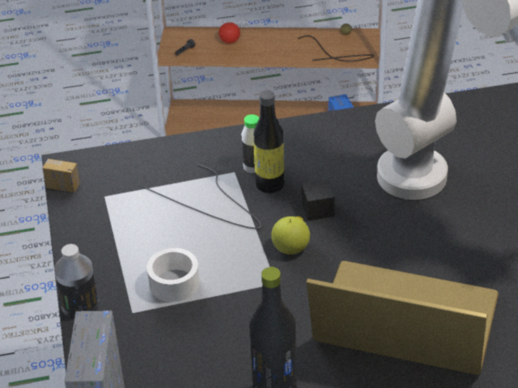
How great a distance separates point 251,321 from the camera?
6.415ft

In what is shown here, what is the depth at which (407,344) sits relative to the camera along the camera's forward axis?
209.0 centimetres

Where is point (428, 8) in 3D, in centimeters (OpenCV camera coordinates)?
(30.4, -33.3, 215.7)

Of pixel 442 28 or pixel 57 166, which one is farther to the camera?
pixel 57 166

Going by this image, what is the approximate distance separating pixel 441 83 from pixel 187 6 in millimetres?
2556

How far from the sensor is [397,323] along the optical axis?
204.4cm

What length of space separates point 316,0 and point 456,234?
2490 millimetres

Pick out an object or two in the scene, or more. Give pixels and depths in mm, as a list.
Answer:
- bottle [75,282]: 2174 mm

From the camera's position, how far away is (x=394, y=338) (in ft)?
6.84

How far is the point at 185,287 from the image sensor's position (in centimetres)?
224.6

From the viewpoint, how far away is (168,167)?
8.393ft

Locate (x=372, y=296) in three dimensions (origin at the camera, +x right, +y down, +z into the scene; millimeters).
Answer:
(189, 170, 1997)

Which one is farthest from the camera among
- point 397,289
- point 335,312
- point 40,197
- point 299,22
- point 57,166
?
point 299,22

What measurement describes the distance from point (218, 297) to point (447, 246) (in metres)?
0.46

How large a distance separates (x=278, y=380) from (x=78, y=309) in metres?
0.44

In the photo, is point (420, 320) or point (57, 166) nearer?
point (420, 320)

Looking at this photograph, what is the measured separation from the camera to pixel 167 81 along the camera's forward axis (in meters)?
4.18

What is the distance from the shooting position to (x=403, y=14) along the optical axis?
4615 millimetres
